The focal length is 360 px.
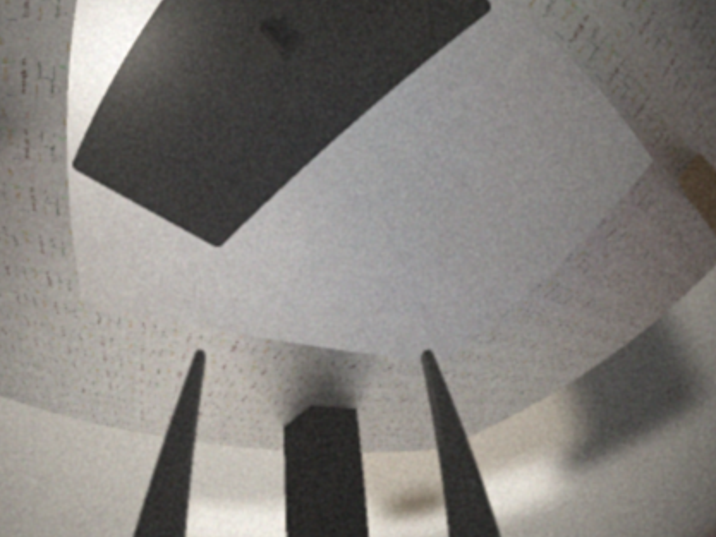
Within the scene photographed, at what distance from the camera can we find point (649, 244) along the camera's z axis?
6.557 feet

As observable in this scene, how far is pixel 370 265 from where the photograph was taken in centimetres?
59.9

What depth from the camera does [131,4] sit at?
0.788 ft

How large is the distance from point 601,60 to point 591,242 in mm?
1115

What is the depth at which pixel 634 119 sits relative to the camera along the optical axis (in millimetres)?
1245

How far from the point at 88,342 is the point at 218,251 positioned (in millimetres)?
2126

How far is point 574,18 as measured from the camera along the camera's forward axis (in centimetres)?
90.9

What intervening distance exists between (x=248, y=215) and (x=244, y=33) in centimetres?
24.9

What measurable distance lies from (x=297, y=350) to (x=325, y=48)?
2068 millimetres

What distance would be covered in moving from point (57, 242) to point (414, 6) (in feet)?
5.650

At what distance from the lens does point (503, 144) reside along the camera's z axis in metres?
0.456

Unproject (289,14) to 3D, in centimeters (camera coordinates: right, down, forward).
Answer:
(-5.6, -25.3, 29.4)

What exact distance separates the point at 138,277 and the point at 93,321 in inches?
67.20

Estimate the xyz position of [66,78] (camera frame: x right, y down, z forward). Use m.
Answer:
(-0.897, -0.632, 0.767)

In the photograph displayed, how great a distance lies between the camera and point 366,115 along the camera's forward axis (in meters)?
0.399

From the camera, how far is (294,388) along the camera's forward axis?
2684 mm

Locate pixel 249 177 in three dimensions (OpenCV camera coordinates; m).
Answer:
(-0.135, -0.117, 0.434)

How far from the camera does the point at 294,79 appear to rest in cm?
35.0
